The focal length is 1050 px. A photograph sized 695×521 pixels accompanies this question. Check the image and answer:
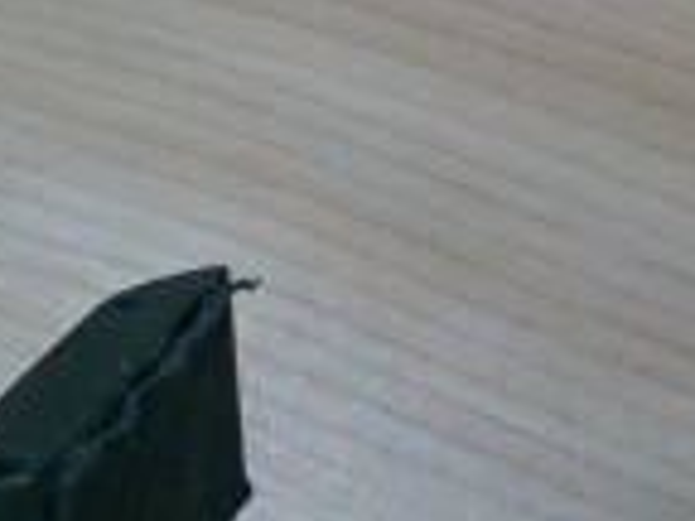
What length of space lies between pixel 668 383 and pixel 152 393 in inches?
3.18

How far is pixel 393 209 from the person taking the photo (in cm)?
15.5

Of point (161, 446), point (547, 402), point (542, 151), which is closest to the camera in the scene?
point (161, 446)

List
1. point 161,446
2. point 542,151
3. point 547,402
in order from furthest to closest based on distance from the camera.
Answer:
point 542,151 → point 547,402 → point 161,446

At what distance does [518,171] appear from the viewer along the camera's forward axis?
0.514 ft

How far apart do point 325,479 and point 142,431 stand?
0.061 meters

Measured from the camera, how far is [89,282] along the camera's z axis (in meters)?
0.154

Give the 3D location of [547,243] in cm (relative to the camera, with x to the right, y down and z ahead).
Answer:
(2.9, -0.2, 15.0)

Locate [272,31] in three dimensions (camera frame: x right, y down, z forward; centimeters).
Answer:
(-1.1, -3.8, 17.7)

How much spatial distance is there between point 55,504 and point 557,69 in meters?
0.121

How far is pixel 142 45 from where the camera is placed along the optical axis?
0.177 meters

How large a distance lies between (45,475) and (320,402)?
0.245 feet

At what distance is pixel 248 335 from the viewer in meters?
0.147

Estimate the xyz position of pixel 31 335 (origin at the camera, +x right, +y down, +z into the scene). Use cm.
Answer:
(-4.1, 1.0, 15.0)

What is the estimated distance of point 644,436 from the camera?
0.132m

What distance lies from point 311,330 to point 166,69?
0.177 ft

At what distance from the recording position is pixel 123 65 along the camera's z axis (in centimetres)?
17.6

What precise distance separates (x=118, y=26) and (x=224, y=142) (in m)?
0.031

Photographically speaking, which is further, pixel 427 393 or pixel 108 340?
pixel 427 393

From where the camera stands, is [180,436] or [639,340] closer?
[180,436]

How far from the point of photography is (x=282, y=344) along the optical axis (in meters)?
0.145

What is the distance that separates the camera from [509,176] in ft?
0.513

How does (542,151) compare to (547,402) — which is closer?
(547,402)
